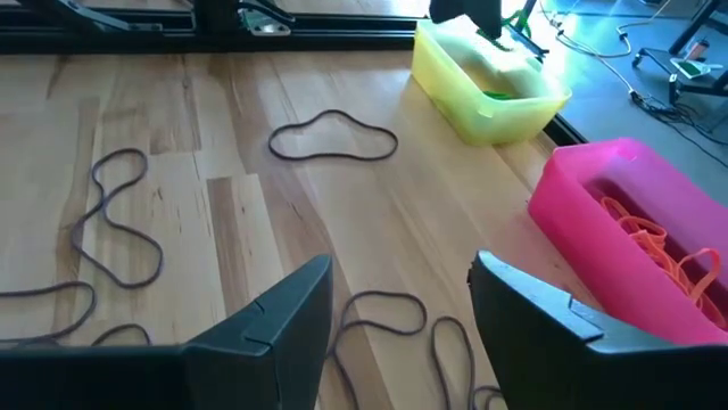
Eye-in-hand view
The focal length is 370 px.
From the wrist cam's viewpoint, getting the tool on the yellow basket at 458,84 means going up.
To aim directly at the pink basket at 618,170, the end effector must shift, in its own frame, down.
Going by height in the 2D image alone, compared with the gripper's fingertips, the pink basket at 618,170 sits higher.
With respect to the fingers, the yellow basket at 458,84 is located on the right.
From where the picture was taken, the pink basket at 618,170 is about 38.6 cm away.
